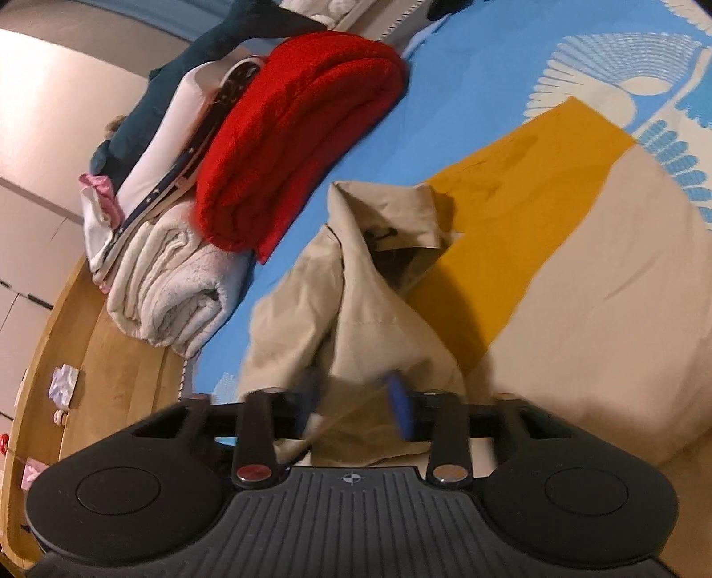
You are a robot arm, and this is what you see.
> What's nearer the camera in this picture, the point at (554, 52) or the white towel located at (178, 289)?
the point at (554, 52)
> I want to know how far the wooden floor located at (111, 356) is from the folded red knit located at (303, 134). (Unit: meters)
1.037 m
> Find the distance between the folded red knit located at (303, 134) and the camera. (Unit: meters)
0.587 m
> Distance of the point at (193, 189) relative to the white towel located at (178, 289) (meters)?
0.275 m
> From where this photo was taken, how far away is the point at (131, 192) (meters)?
0.768 m
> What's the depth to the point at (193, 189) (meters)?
0.781 m
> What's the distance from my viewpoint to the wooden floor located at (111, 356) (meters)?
0.985 m
